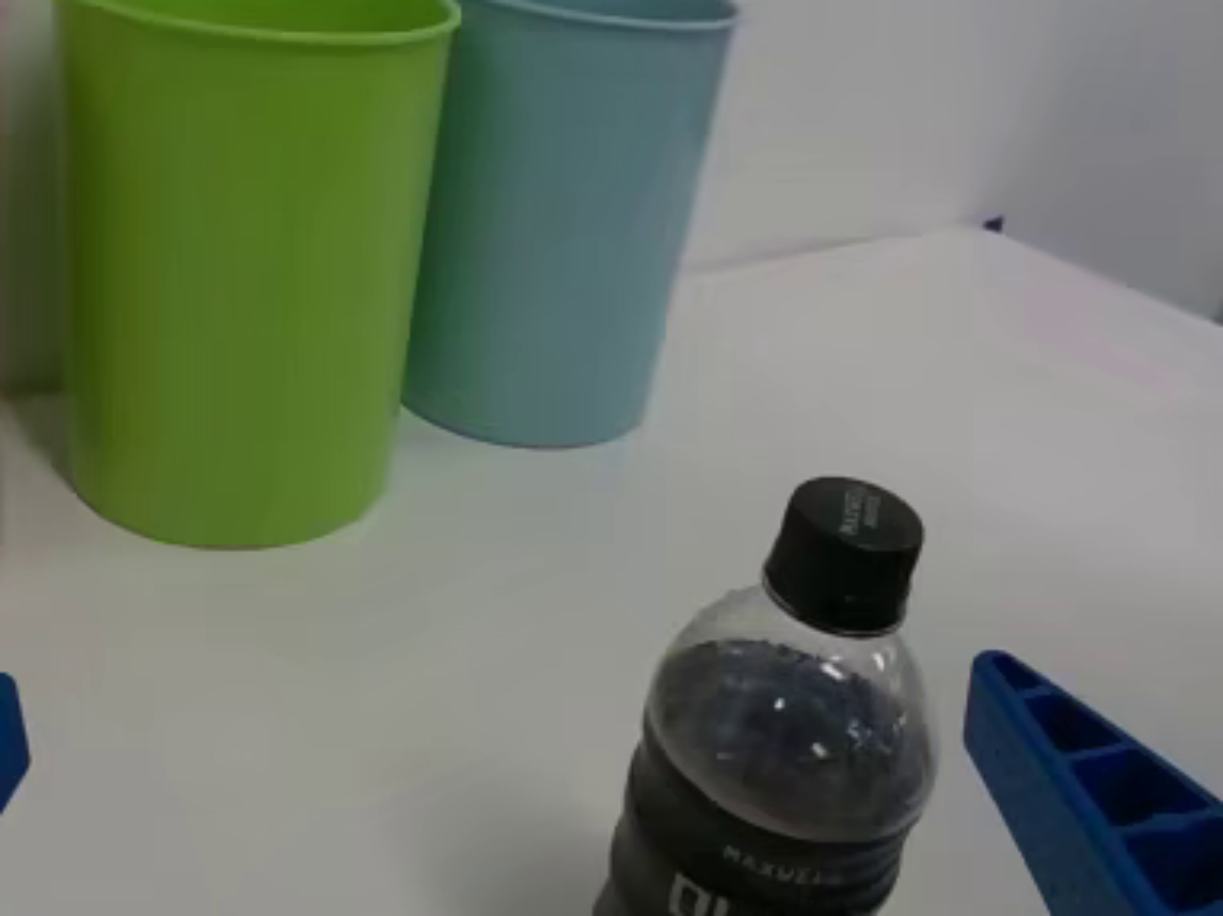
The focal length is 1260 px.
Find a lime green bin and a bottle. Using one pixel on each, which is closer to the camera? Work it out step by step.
Lime green bin: at (241, 193), depth ≈ 46.4 cm
Bottle: at (782, 770), depth ≈ 27.3 cm
Comparison: 27.3 < 46.4
Answer: bottle
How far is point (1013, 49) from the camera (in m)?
0.977
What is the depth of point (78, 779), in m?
0.413
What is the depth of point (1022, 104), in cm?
102.1
